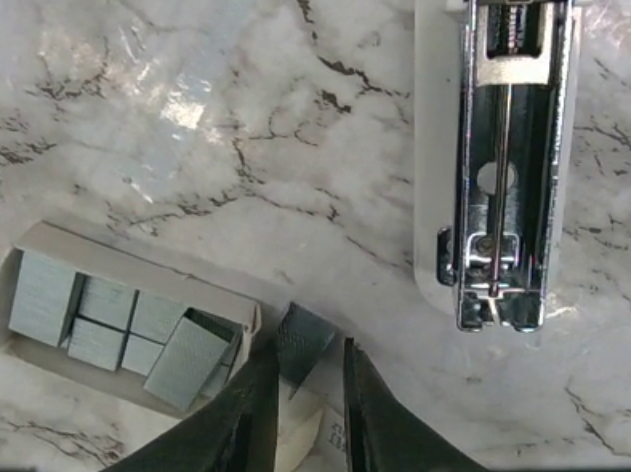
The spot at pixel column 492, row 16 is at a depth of 97mm.
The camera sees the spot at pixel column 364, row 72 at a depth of 127mm.
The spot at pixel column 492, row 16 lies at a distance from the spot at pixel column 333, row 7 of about 36mm.
